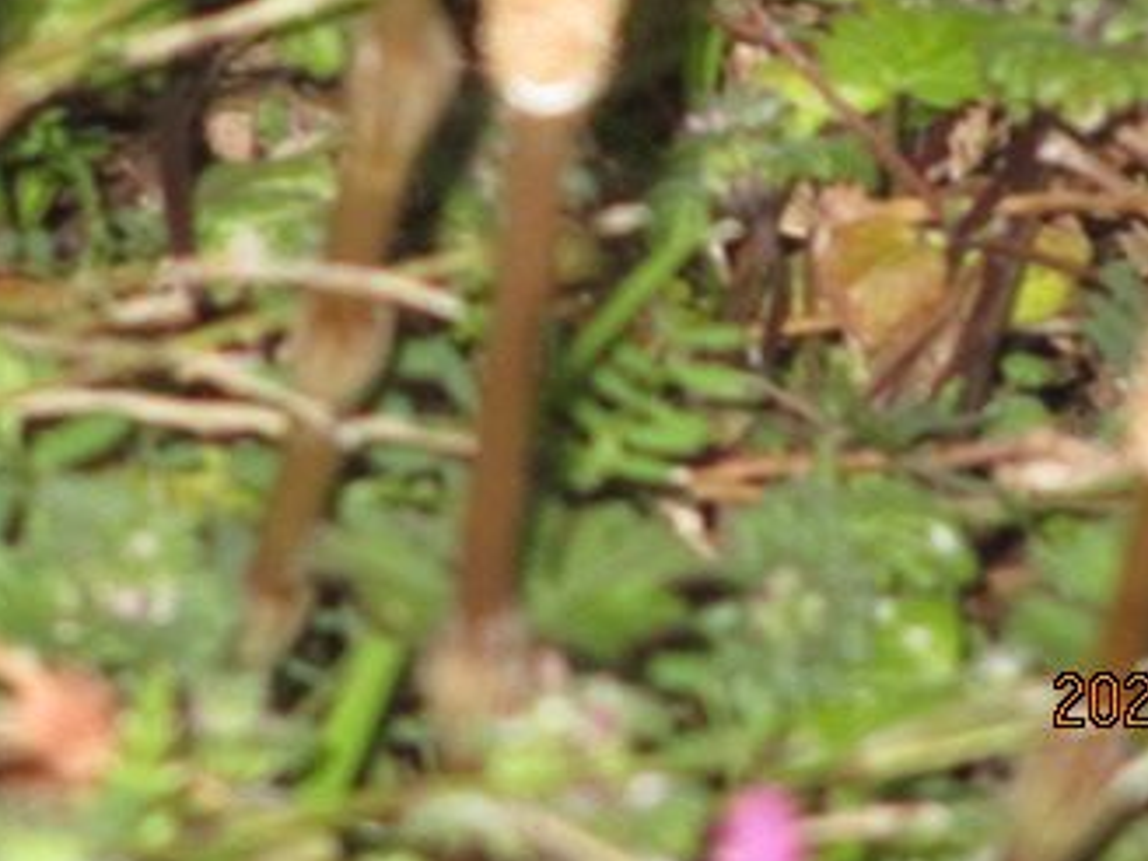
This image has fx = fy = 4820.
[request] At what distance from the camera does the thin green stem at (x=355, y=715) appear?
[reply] ~56.3 cm
